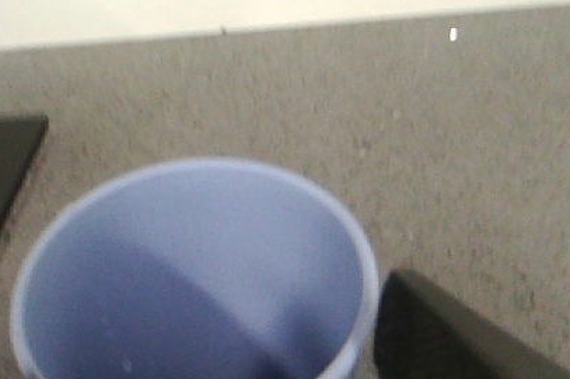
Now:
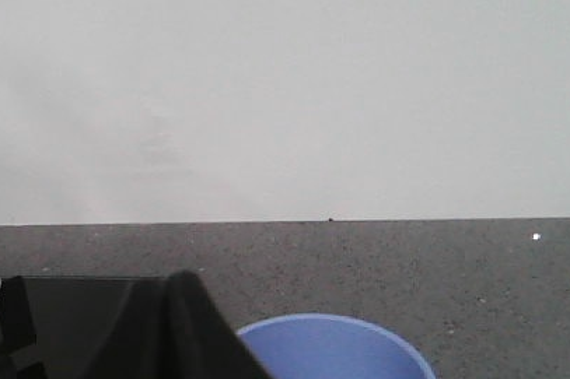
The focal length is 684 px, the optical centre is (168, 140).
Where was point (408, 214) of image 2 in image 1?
[311, 19]
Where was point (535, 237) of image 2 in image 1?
[452, 35]
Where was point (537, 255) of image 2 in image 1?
[455, 56]
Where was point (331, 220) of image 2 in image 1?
[223, 31]
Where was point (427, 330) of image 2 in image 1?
[335, 153]
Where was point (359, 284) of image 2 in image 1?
[257, 105]
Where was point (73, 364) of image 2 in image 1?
out of view
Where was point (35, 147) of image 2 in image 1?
out of view
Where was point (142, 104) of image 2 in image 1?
out of view
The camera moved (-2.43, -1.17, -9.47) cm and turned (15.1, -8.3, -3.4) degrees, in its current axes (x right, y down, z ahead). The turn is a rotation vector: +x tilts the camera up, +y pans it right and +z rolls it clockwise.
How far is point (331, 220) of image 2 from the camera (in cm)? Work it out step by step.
In image 1: (223, 31)
Lens distortion: small
Corrected for the turn = (223, 31) rotated by (-15.1, 8.3, 3.4) degrees = (326, 219)
Shift in x = 326 − 331 = -5 px, too small to triangulate
Estimated depth ≈ 57.6 cm
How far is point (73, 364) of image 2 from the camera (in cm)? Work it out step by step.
In image 1: out of view, so can't triangulate
Estimated depth ≈ 43.3 cm
